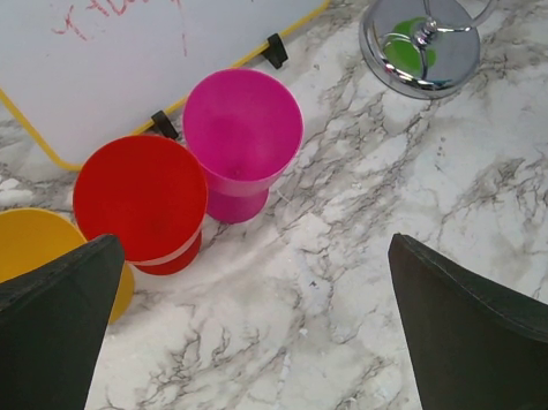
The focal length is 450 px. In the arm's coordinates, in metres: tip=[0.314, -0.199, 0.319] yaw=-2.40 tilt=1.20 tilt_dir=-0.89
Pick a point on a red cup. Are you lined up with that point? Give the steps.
Red cup: pixel (140, 188)
Going straight down, the gripper lands at: (221, 306)
Gap right in the picture ≈ -0.067 m
Gap up in the picture ≈ 0.078 m
Picture right, in the arm's axes = (cos(yaw), sin(yaw)) = (cos(-2.40), sin(-2.40)) = (-0.737, -0.675)
Picture up, in the arm's axes = (-sin(yaw), cos(yaw)) = (0.675, -0.737)
Move = gap right × picture right + gap up × picture up = -0.067 × (-0.737, -0.675) + 0.078 × (0.675, -0.737) = (0.102, -0.012) m
New position = tip + move = (0.314, -0.199) + (0.102, -0.012) = (0.416, -0.211) m
Length of the move = √(0.102² + (-0.012)²) = 0.103 m
Lined up (within 0.02 m)? 0.103 ≥ 0.02, so no
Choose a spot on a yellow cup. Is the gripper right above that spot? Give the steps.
Yellow cup: pixel (14, 242)
Going straight down, the gripper lands at: (221, 306)
Gap right in the picture ≈ -0.141 m
Gap up in the picture ≈ 0.031 m
Picture right, in the arm's axes = (cos(yaw), sin(yaw)) = (cos(-2.40), sin(-2.40)) = (-0.737, -0.675)
Picture up, in the arm's axes = (-sin(yaw), cos(yaw)) = (0.675, -0.737)
Move = gap right × picture right + gap up × picture up = -0.141 × (-0.737, -0.675) + 0.031 × (0.675, -0.737) = (0.125, 0.072) m
New position = tip + move = (0.314, -0.199) + (0.125, 0.072) = (0.439, -0.127) m
Length of the move = √(0.125² + 0.072²) = 0.144 m
Lined up (within 0.02 m)? 0.144 ≥ 0.02, so no
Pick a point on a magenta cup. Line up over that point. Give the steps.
Magenta cup: pixel (242, 119)
Going straight down, the gripper lands at: (221, 306)
Gap right in the picture ≈ 0.009 m
Gap up in the picture ≈ 0.143 m
Picture right, in the arm's axes = (cos(yaw), sin(yaw)) = (cos(-2.40), sin(-2.40)) = (-0.737, -0.675)
Picture up, in the arm's axes = (-sin(yaw), cos(yaw)) = (0.675, -0.737)
Move = gap right × picture right + gap up × picture up = 0.009 × (-0.737, -0.675) + 0.143 × (0.675, -0.737) = (0.090, -0.111) m
New position = tip + move = (0.314, -0.199) + (0.090, -0.111) = (0.404, -0.310) m
Length of the move = √(0.090² + (-0.111)²) = 0.143 m
Lined up before moving (within 0.02 m)? 0.143 ≥ 0.02, so no
